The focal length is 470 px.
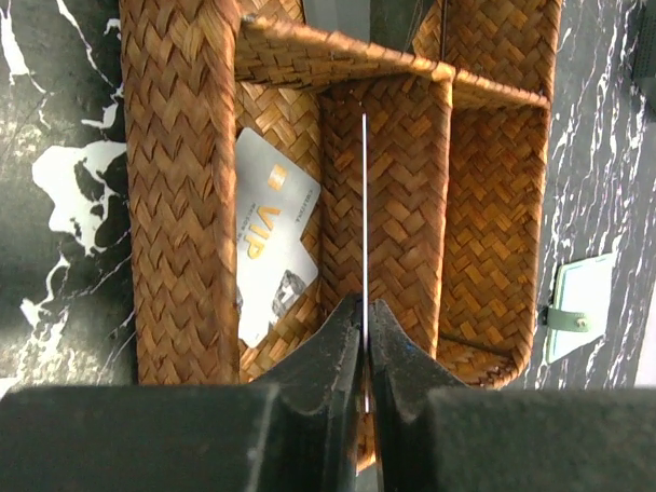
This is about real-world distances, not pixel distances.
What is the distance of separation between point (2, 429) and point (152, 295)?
0.469 feet

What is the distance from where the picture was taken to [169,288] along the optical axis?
160 millimetres

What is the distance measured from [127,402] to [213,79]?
0.107 meters

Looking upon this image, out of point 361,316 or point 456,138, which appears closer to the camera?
point 361,316

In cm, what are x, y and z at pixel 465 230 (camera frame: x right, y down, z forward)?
(8.7, -1.0, 28.7)

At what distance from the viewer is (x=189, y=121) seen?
0.139m

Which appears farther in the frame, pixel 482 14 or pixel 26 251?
pixel 482 14

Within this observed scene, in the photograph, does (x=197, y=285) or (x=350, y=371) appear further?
(x=197, y=285)

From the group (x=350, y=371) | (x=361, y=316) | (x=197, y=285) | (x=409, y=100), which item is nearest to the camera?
(x=350, y=371)

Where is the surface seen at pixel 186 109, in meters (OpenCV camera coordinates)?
(-0.040, -0.039, 0.139)

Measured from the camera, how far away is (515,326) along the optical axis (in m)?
0.264

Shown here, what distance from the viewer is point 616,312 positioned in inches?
23.89

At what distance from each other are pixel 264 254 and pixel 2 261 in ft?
0.324

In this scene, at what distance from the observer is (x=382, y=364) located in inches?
3.49

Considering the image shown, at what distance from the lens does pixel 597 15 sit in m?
0.439

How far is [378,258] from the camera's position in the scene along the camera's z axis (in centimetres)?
21.8

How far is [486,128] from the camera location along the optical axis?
0.271 meters

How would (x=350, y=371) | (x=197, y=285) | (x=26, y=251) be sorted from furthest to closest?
(x=26, y=251)
(x=197, y=285)
(x=350, y=371)

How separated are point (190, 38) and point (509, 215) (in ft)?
0.643

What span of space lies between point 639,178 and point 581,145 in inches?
8.46

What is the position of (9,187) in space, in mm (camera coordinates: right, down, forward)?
(-105, -19, 163)

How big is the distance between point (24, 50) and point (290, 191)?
0.113 meters

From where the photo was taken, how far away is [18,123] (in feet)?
0.532
